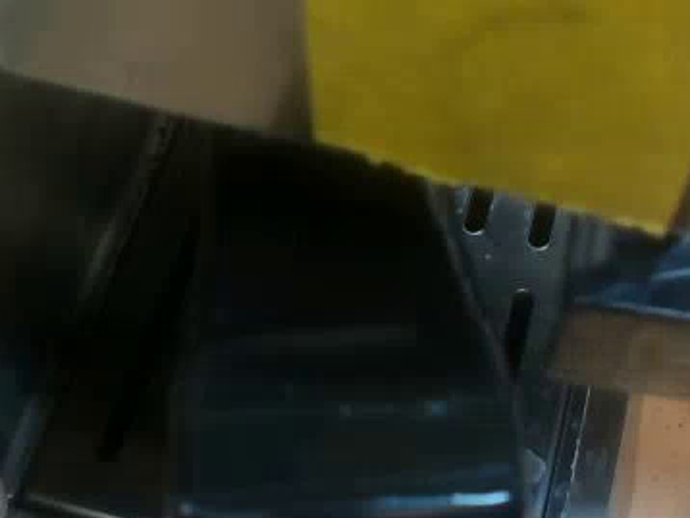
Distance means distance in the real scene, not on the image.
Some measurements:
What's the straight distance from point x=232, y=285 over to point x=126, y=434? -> about 16.5 cm
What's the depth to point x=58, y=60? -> about 8.4 cm
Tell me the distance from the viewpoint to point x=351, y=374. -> about 8.9 cm
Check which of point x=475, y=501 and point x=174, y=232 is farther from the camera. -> point x=174, y=232
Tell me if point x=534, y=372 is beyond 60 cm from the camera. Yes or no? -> no
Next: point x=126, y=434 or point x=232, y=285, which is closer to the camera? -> point x=232, y=285
